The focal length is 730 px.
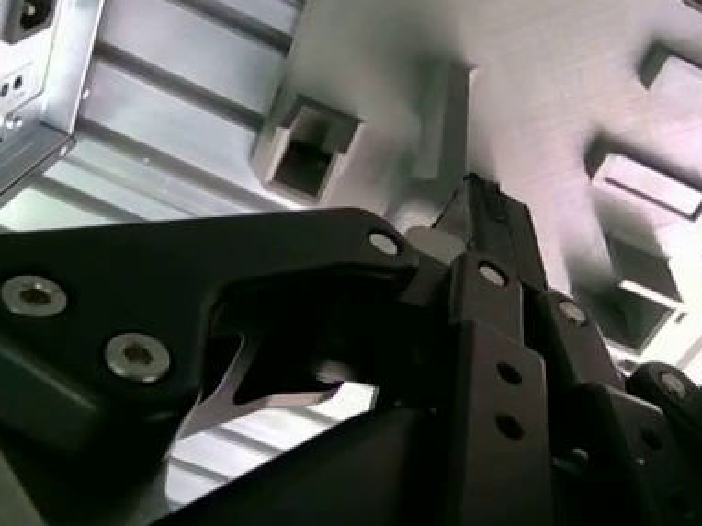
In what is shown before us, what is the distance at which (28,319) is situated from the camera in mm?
78

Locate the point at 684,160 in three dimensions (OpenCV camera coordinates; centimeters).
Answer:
(15.1, -4.6, 31.6)

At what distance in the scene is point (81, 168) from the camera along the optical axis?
1.216ft

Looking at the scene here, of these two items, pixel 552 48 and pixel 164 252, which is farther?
pixel 552 48

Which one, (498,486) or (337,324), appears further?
(337,324)

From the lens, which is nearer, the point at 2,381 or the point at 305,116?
the point at 2,381

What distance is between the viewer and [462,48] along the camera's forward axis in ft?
1.006

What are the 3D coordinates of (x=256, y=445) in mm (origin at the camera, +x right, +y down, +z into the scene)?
(-57, 113, 456)

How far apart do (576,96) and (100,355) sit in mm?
275

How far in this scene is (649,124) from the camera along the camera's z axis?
1.018 feet

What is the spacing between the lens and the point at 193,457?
46.7cm

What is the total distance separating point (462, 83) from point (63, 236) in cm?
23.2

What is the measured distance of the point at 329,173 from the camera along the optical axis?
304 millimetres

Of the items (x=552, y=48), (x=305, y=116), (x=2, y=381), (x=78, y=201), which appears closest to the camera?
(x=2, y=381)

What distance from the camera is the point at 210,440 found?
1.507ft

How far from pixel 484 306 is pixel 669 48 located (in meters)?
0.232

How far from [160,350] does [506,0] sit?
0.843ft

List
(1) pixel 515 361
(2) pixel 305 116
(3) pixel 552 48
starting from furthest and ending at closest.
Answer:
(2) pixel 305 116 → (3) pixel 552 48 → (1) pixel 515 361

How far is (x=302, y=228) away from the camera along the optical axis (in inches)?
4.44

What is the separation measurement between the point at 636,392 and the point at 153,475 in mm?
79

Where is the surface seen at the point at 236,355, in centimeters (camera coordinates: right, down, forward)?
(-1.6, 1.3, 10.4)

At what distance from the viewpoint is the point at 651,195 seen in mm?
318
